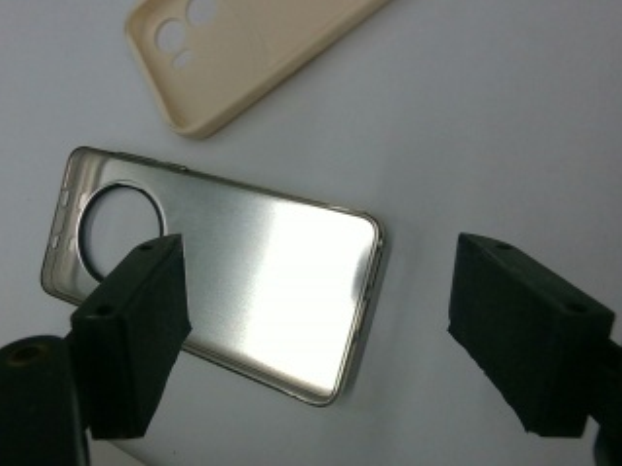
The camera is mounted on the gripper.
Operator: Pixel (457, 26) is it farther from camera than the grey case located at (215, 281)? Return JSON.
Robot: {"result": false}
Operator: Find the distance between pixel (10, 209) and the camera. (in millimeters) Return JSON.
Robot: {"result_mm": 254}
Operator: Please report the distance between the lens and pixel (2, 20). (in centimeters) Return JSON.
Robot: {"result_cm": 27}
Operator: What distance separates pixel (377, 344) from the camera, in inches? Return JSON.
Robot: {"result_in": 7}
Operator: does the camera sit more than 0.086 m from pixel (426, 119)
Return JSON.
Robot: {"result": true}
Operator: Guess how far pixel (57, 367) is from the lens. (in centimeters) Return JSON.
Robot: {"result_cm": 6}
